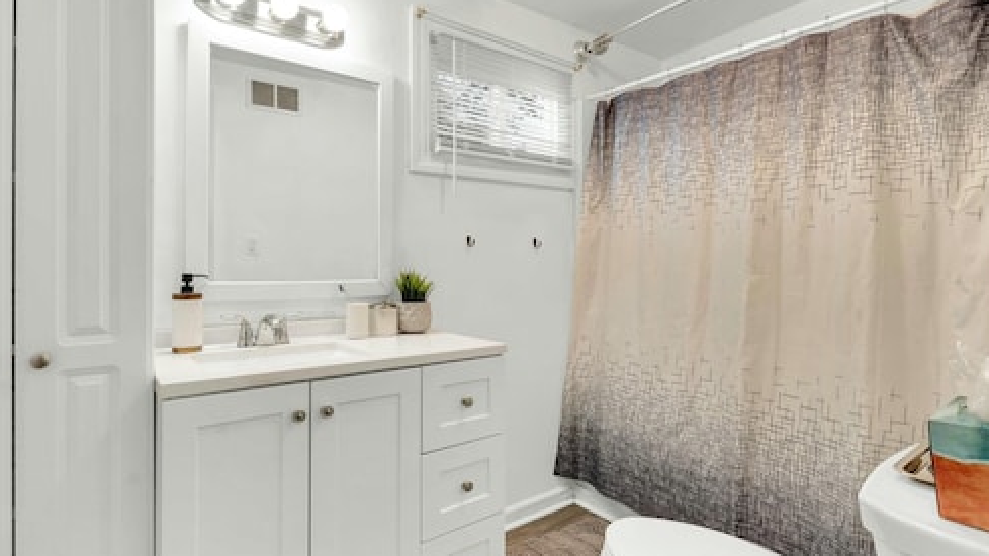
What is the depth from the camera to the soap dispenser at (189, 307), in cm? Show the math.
Opposite edges: (187, 271), (186, 353)
Physical size parallel to the image plane ≈ 23.6 cm
Apparent size = √((187 - 186)² + (353 - 271)²) = 82 px
Focal length ≈ 490 px
Distance = focal length · physical size / apparent size = 490 · 23.6 / 82 = 141.0 cm
